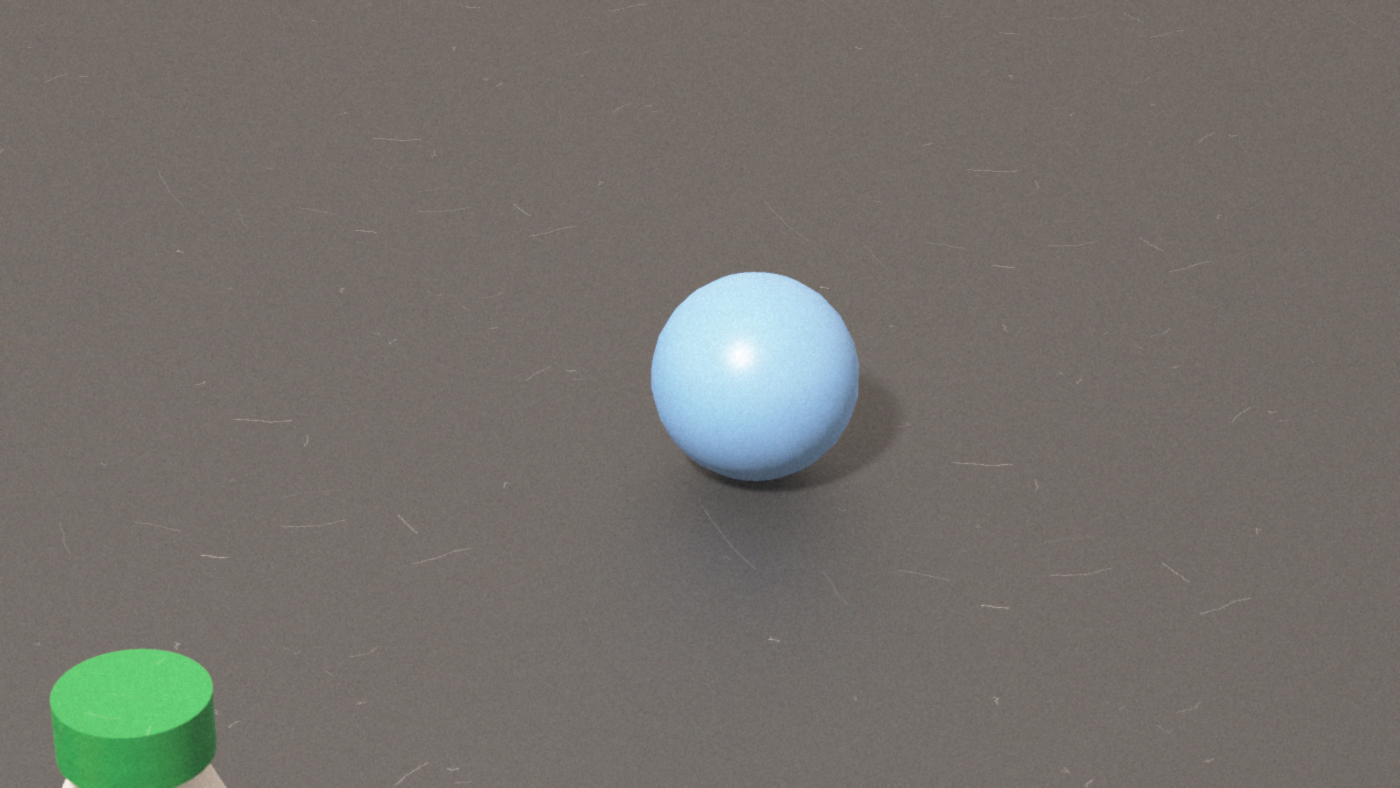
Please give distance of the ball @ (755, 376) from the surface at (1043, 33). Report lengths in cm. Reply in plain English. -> Roughly 44.7 centimetres.
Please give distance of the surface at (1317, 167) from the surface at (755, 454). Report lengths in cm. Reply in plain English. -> Roughly 36.4 centimetres.
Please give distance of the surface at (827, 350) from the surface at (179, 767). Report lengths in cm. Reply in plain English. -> Roughly 42.0 centimetres.
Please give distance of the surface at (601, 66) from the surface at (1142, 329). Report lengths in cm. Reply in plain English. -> Roughly 31.5 centimetres.
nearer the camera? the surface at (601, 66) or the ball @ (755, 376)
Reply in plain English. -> The ball @ (755, 376) is the nearer one.
